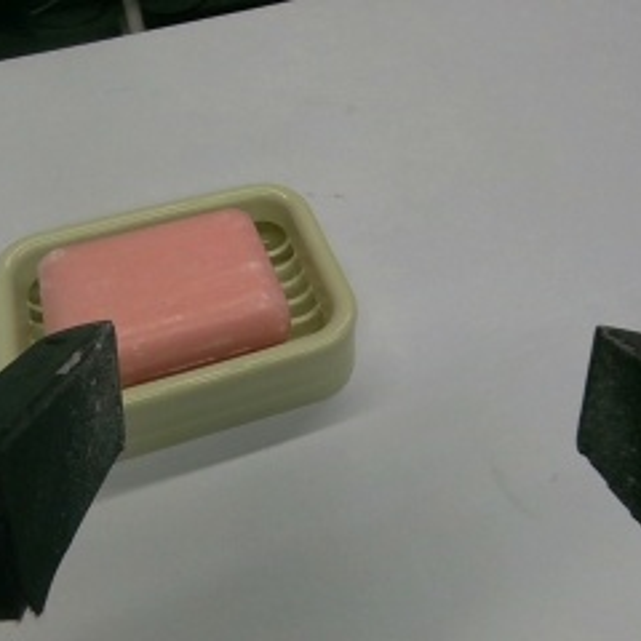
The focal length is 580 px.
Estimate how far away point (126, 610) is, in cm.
17.5
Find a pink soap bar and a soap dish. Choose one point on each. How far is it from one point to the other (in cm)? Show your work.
Pink soap bar: pixel (174, 279), depth ≈ 18.9 cm
Soap dish: pixel (252, 385), depth ≈ 19.3 cm
Gap across the image ≈ 4.3 cm
Depth gap = 19.3 - 18.9 = 0.4 cm
Distance = √(gap across the image² + depth gap²) = √(4.3² + 0.4²) = 4.3 cm
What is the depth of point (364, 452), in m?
0.204
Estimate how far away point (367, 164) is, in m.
0.291
